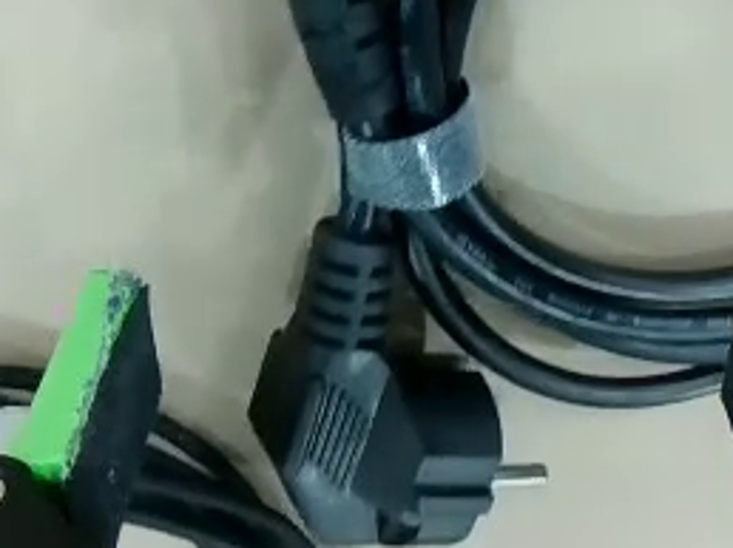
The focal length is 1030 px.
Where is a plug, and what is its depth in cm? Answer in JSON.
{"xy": [379, 438], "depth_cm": 16.4}
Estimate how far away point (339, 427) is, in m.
0.162
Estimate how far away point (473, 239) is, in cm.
16.3
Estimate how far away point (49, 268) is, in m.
0.173
